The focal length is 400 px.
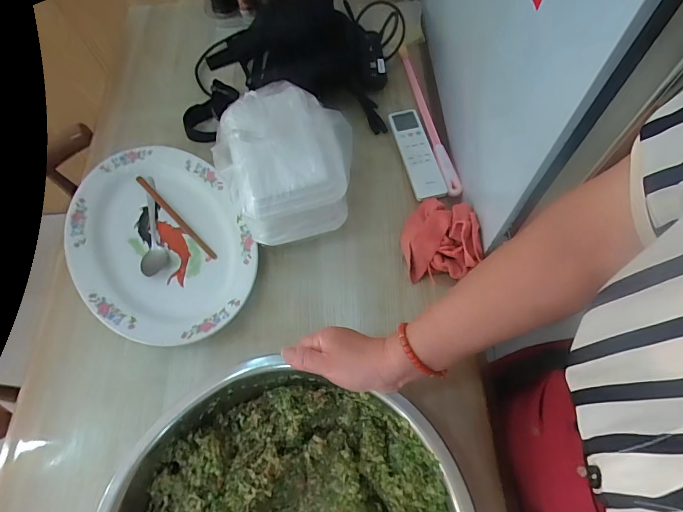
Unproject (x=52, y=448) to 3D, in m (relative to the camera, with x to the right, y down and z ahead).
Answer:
(-0.369, 0.246, 0.510)

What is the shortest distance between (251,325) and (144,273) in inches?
6.81

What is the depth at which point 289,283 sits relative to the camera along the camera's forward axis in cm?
58.0

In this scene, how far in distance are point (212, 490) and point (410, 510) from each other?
20.1 centimetres

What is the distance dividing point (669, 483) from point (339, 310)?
43.5cm

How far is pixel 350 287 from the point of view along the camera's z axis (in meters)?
0.597

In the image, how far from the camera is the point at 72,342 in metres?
0.570

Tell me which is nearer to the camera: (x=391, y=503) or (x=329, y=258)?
(x=391, y=503)

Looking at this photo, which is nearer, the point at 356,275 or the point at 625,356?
the point at 625,356

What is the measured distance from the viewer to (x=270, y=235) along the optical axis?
53.7 cm

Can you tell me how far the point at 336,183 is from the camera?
510mm

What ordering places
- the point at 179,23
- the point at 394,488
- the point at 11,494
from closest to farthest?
the point at 394,488 → the point at 11,494 → the point at 179,23

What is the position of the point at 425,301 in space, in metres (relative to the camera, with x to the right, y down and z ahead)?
(0.129, 0.070, 0.611)

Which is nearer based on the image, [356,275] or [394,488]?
[394,488]

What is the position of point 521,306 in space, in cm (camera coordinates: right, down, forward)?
(14.9, 4.2, 33.1)

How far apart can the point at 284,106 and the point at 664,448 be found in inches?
19.72

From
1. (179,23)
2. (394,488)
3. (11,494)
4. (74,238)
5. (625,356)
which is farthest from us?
(179,23)

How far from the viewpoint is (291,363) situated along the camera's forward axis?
0.416 meters

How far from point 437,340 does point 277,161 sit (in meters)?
0.282

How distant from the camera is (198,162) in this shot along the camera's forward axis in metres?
0.632

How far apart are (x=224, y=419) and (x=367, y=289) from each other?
0.265 m

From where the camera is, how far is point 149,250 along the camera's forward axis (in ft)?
1.939

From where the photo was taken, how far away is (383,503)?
0.413 m
